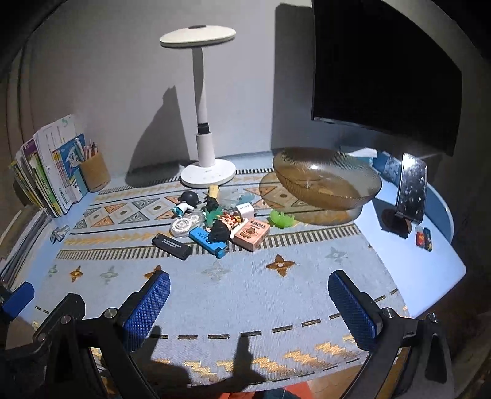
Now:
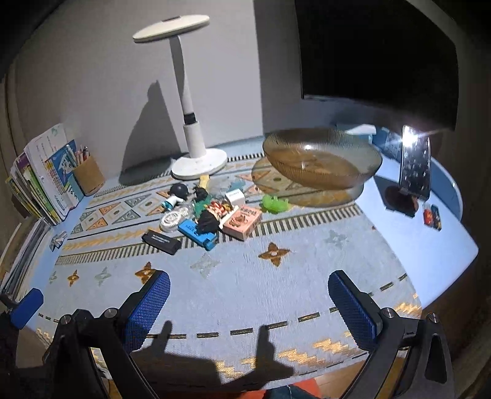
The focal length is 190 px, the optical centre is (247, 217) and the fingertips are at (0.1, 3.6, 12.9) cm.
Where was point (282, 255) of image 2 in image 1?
[288, 267]
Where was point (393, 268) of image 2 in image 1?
[386, 283]
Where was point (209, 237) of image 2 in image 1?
[220, 245]
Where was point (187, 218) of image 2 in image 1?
[198, 226]
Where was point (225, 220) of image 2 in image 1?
[236, 231]
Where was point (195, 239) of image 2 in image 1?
[206, 247]
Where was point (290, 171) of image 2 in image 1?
[297, 189]
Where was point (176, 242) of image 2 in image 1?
[187, 248]
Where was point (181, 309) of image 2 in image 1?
[192, 312]
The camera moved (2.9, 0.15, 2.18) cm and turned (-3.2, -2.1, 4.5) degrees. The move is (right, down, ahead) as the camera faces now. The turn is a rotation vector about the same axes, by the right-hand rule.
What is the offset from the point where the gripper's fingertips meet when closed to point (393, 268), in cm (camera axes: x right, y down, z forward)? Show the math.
Same point in image 1: (386, 283)
Lens distortion: too large to triangulate
Depth ≈ 21.1 cm
Right of the camera ≈ 21.7 cm
Down from the camera ≈ 7.5 cm
Offset = (right, down, depth) − fingertips = (21.7, 7.5, 21.1) − (0.1, 3.6, 12.9) = (21.6, 3.9, 8.2) cm
Between the fingers? no
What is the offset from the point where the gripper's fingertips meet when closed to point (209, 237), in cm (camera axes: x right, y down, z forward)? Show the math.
Same point in image 1: (220, 245)
Lens distortion: small
Corrected for the turn = (220, 245) rotated by (3.2, 2.1, -4.5) degrees = (229, 236)
Parallax in x = 229 − 209 = 20 px
Pixels from centre = 229 − 247 = -18 px
Depth = (focal length × move right − pixels from centre × move ahead) / parallax = (190 × 2.9 − (-18) × 2.18) / 20 = (551 − (-39.24)) / 20 = 590.24 / 20 = 29.5 cm
Right of the camera = (x − centre x) × depth / focal length = (209 − 247) × 29.5 / 190 = -5.9 cm
Down from the camera = (y − centre y) × depth / focal length = (237 − 217) × 29.5 / 190 = 3.1 cm
Offset = (right, down, depth) − fingertips = (-5.9, 3.1, 29.5) − (0.1, 3.6, 12.9) = (-6.0, -0.5, 16.6) cm
Between the fingers? no
